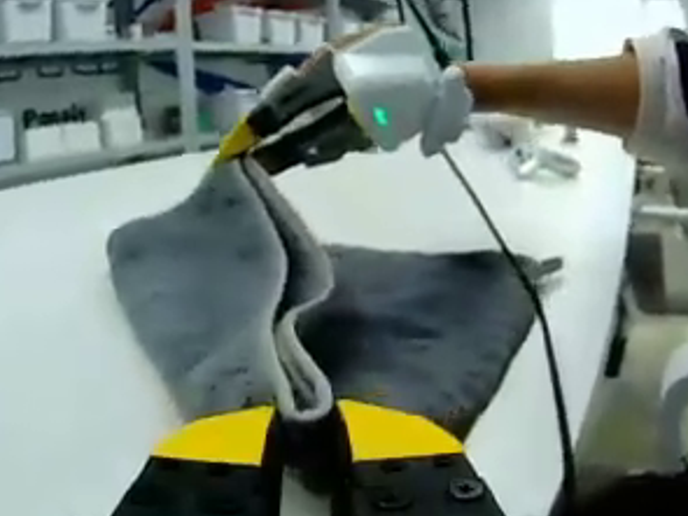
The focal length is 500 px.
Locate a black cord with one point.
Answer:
(556, 384)

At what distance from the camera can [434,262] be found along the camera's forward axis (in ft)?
1.317

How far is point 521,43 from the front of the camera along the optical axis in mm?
5721

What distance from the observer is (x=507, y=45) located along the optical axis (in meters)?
5.830

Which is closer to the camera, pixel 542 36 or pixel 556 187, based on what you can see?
pixel 556 187

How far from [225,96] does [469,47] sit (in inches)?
76.63

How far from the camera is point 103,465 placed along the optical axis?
0.196 m

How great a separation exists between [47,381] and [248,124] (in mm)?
243

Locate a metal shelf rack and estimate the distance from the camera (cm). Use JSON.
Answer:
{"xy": [82, 40], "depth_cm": 208.0}

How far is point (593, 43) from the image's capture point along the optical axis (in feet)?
17.234

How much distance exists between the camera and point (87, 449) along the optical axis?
8.10 inches

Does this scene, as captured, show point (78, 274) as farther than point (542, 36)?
No

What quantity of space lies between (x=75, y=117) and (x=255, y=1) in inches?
83.04

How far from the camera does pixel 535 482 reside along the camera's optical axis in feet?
0.604

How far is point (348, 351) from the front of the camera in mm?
280

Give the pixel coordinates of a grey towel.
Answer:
(248,297)

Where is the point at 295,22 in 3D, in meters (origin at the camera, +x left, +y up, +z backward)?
(0.366, 1.825, -3.525)

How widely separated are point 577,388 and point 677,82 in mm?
273

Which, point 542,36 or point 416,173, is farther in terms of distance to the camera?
point 542,36

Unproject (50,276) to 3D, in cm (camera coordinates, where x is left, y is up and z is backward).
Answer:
(29.3, -2.7, -43.5)
